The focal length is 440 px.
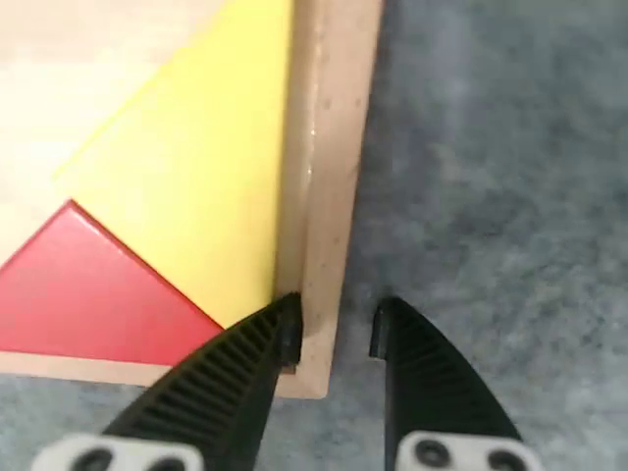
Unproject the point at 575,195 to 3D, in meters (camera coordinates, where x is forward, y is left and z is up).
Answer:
(0.101, -0.057, 0.009)

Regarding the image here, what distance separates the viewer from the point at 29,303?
0.12 m

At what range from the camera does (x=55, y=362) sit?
13.4 cm

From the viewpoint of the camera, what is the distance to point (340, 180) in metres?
0.10

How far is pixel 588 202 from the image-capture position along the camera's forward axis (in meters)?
0.10

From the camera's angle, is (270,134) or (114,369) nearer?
(270,134)

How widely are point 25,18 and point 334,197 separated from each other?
0.249 feet

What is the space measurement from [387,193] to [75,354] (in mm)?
104

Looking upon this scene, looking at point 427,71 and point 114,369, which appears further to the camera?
point 114,369

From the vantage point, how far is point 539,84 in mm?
90

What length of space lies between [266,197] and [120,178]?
0.04 m

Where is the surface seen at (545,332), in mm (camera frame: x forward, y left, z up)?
(119, -59, -26)

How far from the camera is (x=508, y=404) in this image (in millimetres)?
133

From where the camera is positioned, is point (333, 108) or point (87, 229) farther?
point (87, 229)

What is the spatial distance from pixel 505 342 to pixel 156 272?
0.10 metres

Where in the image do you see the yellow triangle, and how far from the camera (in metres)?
(197, 177), 0.106 metres

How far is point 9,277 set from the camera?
0.12 meters

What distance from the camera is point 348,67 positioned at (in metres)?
0.09
